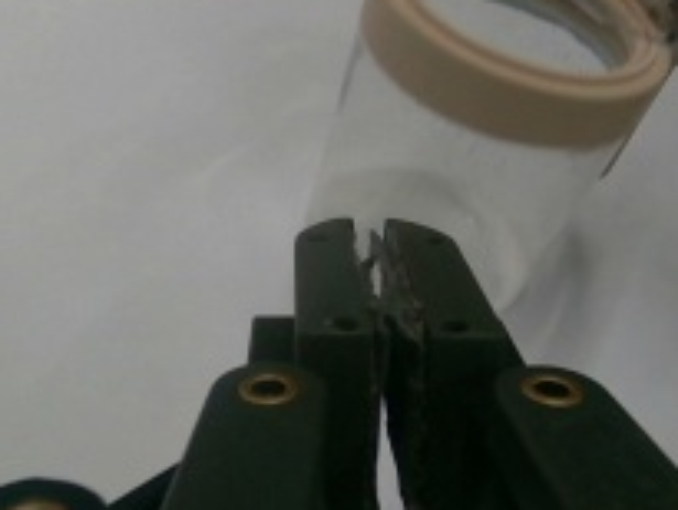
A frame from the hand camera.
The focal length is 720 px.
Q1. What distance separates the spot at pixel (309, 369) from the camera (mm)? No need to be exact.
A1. 84mm

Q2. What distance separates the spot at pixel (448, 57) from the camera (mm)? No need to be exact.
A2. 165mm

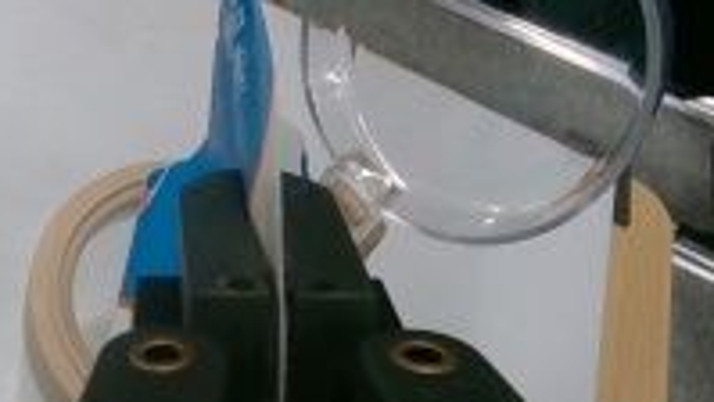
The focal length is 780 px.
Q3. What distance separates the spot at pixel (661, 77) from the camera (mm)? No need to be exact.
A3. 157mm

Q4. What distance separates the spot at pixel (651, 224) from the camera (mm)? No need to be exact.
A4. 434mm

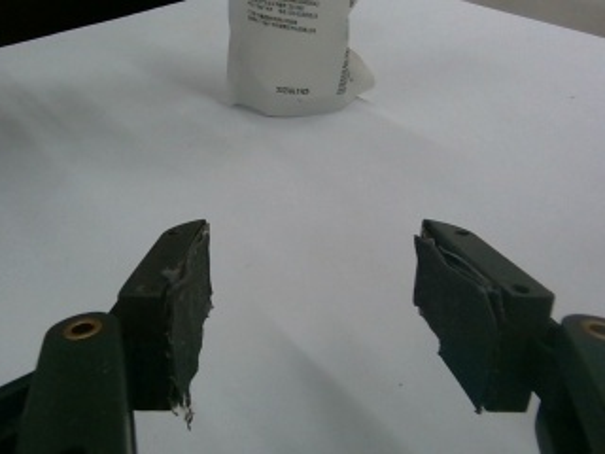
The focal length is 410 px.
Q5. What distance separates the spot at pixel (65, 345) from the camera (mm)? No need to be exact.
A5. 61mm

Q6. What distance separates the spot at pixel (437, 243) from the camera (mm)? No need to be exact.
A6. 92mm

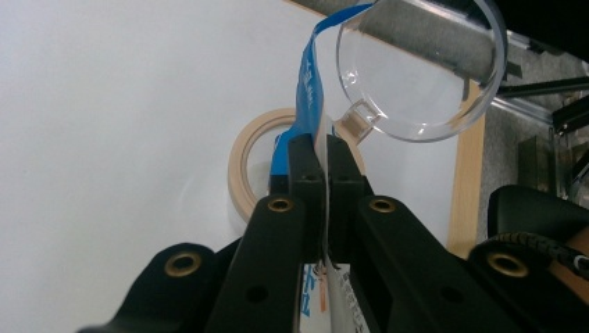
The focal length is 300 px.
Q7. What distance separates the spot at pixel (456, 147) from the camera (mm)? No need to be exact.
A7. 325mm

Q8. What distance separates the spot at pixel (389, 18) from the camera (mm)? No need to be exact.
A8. 144mm

